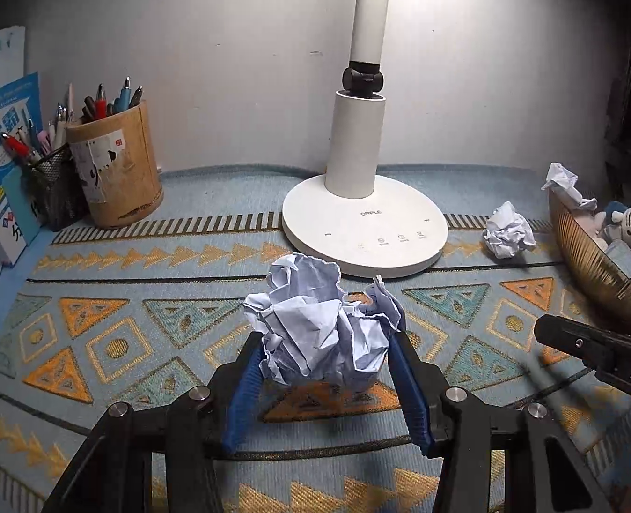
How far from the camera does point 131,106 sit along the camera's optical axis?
0.700 feet

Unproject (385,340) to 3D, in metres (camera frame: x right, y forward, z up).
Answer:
(0.028, 0.109, -0.033)

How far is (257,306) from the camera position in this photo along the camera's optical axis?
119 mm

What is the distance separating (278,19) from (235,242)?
0.769ft

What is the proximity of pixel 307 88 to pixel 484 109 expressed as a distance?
228mm

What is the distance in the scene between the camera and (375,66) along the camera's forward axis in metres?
0.204

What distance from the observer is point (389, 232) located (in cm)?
23.8

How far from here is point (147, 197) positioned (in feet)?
0.875

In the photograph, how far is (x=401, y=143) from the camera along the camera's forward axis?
1.065ft

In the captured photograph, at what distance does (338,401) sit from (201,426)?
100 millimetres

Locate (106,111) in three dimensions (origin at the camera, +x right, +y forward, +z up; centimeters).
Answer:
(-19.8, 19.2, 13.7)

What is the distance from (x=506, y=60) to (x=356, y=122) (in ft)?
0.814

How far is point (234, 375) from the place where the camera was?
0.285ft

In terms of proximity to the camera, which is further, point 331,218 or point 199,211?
point 199,211

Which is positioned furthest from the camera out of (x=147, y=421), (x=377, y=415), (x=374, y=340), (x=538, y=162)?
(x=538, y=162)

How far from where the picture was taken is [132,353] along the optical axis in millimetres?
157

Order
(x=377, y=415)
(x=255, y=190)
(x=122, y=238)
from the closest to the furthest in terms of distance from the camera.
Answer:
(x=377, y=415) → (x=122, y=238) → (x=255, y=190)

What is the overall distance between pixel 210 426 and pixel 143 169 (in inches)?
10.70

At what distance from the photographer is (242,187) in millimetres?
318

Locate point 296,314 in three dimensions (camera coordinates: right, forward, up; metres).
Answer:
(-0.007, 0.104, -0.021)

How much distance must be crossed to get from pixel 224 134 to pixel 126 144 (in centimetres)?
11.8

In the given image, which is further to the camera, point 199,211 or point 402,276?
point 199,211
